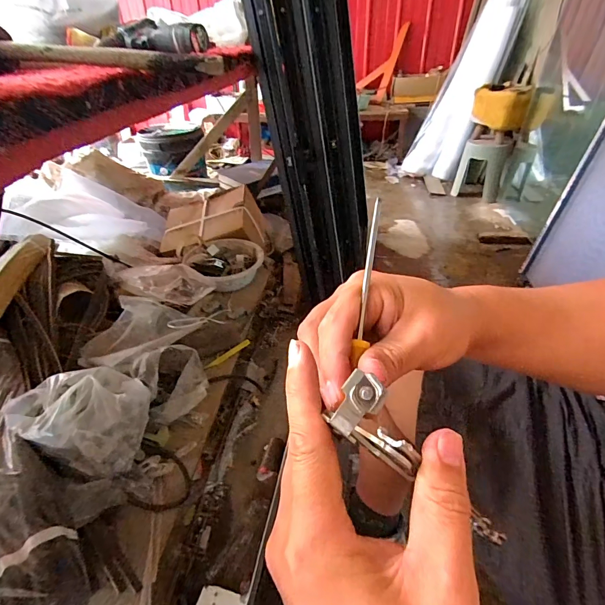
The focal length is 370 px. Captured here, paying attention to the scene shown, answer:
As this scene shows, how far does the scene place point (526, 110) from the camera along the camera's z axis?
2093mm

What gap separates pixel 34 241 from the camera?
108.9cm

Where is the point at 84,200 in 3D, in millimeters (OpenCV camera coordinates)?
(-759, -355, 1301)

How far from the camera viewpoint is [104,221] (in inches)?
53.19

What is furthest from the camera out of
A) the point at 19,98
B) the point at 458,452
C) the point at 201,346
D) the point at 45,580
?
the point at 201,346

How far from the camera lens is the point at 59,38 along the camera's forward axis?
3.426ft

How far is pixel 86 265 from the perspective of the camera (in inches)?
40.83

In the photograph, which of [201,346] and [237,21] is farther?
[237,21]

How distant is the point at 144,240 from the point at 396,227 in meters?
1.261

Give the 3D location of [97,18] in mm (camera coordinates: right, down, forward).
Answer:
(-588, -816, 1074)

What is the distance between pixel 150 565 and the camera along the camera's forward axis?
569mm

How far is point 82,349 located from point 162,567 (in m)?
0.493

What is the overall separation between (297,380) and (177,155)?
230.1cm

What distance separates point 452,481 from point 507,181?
2533 mm

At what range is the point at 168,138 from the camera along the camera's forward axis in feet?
6.917

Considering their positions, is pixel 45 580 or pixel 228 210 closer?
pixel 45 580

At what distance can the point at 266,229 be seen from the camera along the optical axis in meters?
1.584

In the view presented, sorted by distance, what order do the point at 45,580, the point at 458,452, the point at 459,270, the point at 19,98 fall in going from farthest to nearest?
1. the point at 459,270
2. the point at 45,580
3. the point at 19,98
4. the point at 458,452

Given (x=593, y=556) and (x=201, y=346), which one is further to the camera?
(x=201, y=346)

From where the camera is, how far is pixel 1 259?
100.7 centimetres

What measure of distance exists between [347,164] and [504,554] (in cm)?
110.5

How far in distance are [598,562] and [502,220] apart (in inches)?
78.18

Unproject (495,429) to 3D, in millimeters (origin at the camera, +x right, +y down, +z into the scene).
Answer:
(222, 147, 431)
